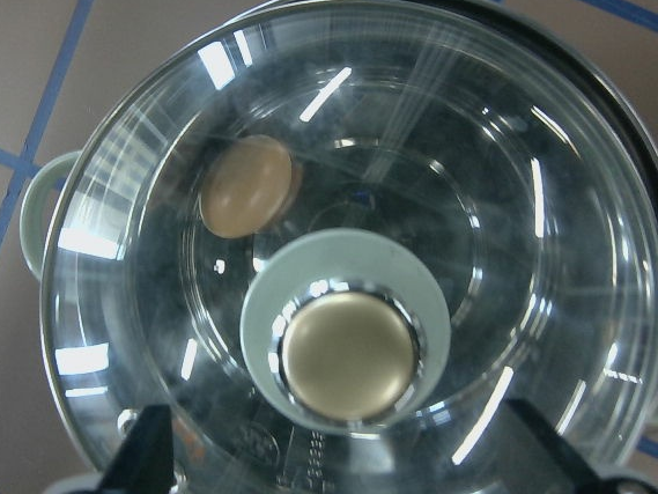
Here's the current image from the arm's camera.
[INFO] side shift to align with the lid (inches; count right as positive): +0.6
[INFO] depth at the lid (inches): 6.0
